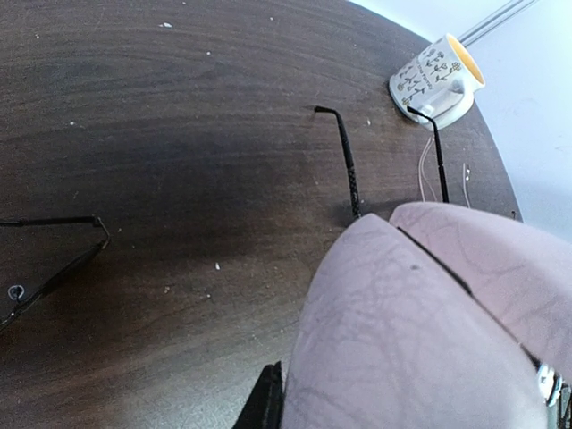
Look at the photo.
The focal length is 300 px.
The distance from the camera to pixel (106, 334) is 6.0 inches.
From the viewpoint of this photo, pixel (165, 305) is 7.0 inches away.
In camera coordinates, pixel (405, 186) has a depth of 13.5 inches.
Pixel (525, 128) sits 23.4 inches from the camera.
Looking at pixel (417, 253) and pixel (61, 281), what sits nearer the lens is pixel (417, 253).
